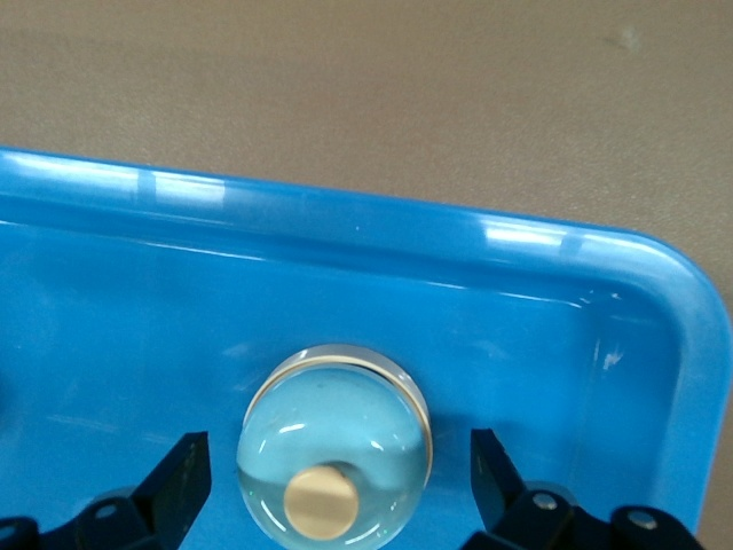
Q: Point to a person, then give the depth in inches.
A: No person in view.
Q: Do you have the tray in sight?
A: Yes.
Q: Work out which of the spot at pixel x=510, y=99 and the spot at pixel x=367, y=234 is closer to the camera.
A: spot at pixel x=367, y=234
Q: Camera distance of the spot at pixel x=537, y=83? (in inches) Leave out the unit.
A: 5.6
